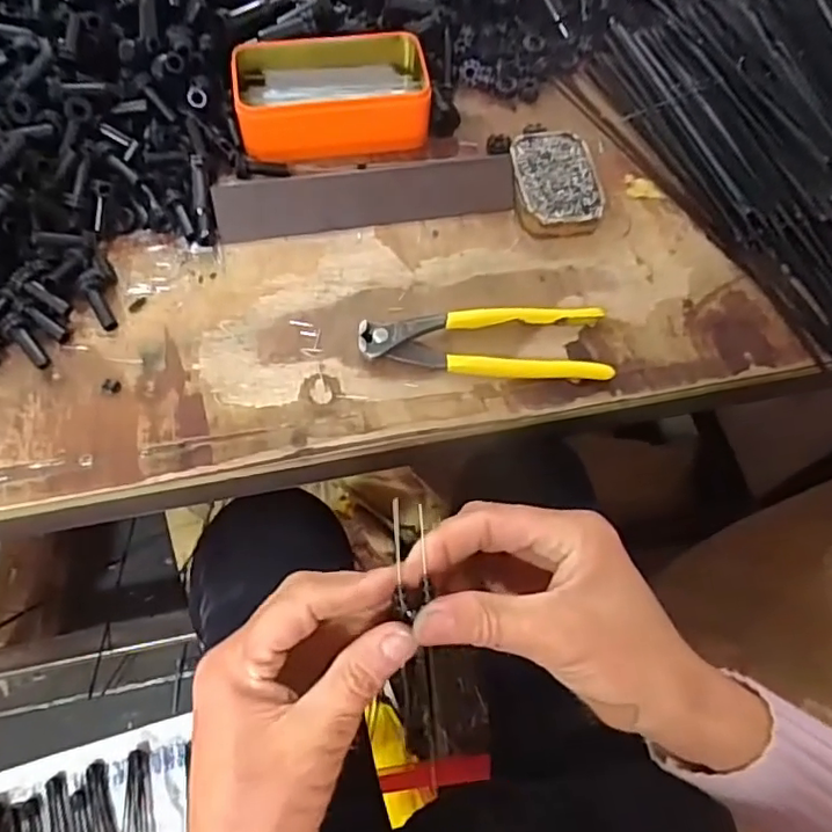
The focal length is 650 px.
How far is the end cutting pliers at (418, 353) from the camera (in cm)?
43.9
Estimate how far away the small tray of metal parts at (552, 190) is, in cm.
49.4
